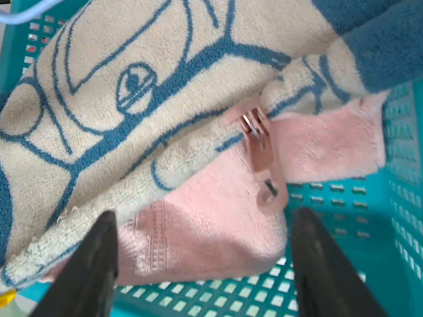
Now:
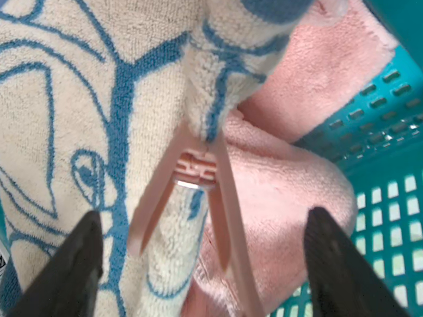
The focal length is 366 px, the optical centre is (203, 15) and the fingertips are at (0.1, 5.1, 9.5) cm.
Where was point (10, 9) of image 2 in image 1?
out of view
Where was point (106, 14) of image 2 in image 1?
[243, 5]
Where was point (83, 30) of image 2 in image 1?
[218, 0]
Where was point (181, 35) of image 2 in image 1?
[279, 53]
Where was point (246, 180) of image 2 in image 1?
[232, 170]
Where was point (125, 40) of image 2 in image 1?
[242, 27]
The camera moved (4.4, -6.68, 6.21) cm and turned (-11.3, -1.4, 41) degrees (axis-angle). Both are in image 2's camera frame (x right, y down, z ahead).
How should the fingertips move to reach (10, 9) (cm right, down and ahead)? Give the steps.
Same point in image 1: out of view, so can't triangulate
Depth by eye ≈ 17.4 cm
Right of the camera = (x - centre x) * depth / focal length = (10 - 203) * 17.4 / 366 = -9.2 cm
Down from the camera = (y - centre y) * depth / focal length = (9 - 15) * 17.4 / 366 = -0.3 cm
From the fingertips = (right, down, depth) - fingertips = (-9.2, -0.3, 17.4) - (0.1, 5.1, 9.5) = (-9.3, -5.4, 7.9) cm
Would closing now pinch that exact spot? no
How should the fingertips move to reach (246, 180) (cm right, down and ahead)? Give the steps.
Same point in image 1: (232, 170)
Lens distortion: small
With the camera's turn undone = (232, 170) rotated by (11.3, 1.4, -41) degrees = (305, 40)
Parallax in y = 40 - 180 = -140 px
Pixels from centre = 40 - 15 = 25 px
Depth = (focal length * move down - pixels from centre * move ahead) / parallax = (366 * (-6.68) - 25 * 6.21) / (-140) = (-2444.88 - 155.25) / (-140) = -2600.13 / (-140) = 18.6 cm
Right of the camera ≈ 2.2 cm
Down from the camera ≈ 7.8 cm
From the fingertips = (right, down, depth) - fingertips = (2.2, 7.8, 18.6) - (0.1, 5.1, 9.5) = (2.1, 2.7, 9.1) cm
Would closing now pinch that exact spot? no
